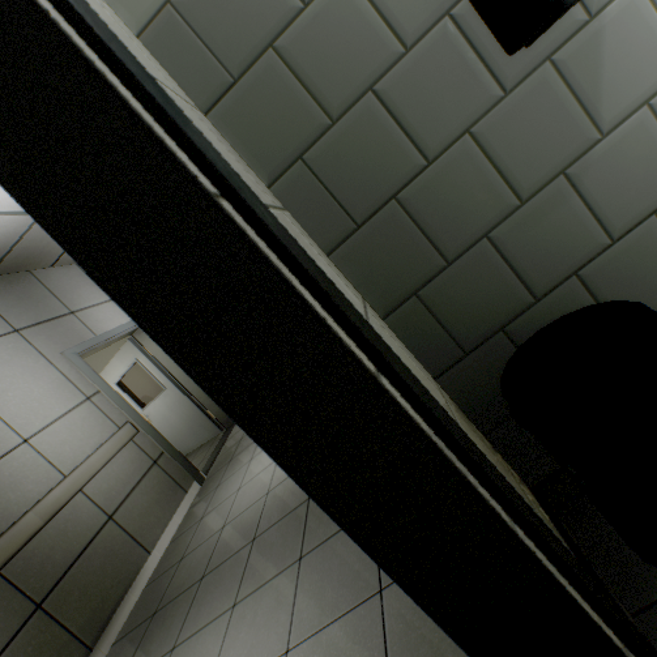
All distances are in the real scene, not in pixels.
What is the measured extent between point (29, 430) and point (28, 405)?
0.28 meters

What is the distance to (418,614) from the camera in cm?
141

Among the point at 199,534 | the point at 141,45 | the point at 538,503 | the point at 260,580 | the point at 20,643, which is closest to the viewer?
the point at 141,45

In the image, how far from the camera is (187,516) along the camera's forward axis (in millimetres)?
4335

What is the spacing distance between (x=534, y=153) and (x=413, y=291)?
481 millimetres

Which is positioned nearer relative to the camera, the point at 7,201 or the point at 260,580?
the point at 260,580

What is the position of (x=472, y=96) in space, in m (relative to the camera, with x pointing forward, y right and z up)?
(1.10, 0.37, 0.61)

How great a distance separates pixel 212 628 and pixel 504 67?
281cm

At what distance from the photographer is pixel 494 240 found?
3.88ft

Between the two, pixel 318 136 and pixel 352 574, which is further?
pixel 352 574

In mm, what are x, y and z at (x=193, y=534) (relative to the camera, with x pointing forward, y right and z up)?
(3726, -1207, -1853)

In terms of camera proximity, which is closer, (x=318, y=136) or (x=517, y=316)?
(x=318, y=136)

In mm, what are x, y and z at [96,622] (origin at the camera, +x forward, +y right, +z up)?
(3107, -1745, -2207)

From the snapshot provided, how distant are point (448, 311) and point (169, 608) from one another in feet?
9.70

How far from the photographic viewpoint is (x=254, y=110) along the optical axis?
3.71 feet

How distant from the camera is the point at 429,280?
1.22m

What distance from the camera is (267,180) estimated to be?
3.84 ft

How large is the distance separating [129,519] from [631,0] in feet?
15.4

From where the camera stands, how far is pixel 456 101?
43.4 inches

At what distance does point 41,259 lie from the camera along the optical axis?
5.09 metres

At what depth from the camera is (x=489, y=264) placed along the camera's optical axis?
1199 mm

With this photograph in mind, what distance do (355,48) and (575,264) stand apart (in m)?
0.83

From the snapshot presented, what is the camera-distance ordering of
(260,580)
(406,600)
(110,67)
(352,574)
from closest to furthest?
(110,67)
(406,600)
(352,574)
(260,580)
